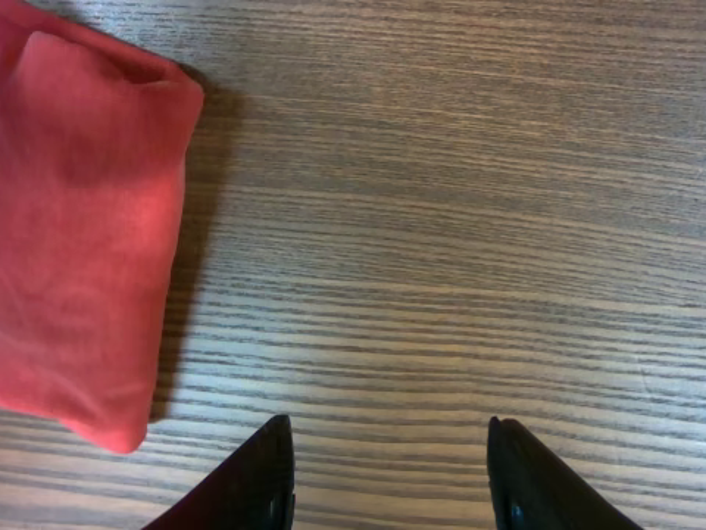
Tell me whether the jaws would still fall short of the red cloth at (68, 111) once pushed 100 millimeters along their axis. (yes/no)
No.
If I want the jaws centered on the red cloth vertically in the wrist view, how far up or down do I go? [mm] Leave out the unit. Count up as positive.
+54
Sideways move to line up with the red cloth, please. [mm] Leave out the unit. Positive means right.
-101
